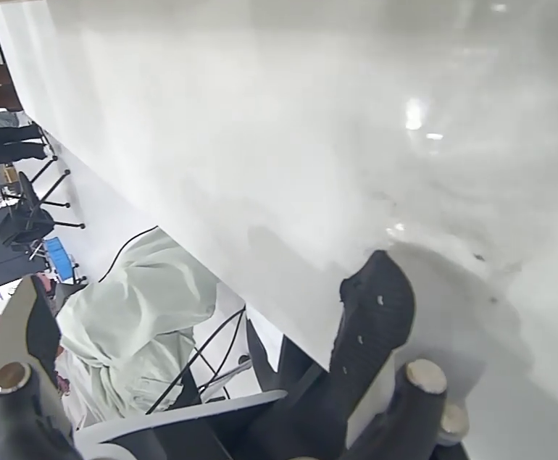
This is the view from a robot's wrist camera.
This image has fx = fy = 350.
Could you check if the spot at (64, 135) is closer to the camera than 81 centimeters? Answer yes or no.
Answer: Yes
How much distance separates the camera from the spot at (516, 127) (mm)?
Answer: Approximately 73 millimeters
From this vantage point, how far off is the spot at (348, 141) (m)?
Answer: Approximately 0.104 meters
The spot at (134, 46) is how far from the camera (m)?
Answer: Approximately 0.177 meters
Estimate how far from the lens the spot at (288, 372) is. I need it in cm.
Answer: Approximately 57.6 centimeters
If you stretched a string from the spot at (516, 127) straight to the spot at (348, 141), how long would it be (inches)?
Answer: Approximately 1.6 inches
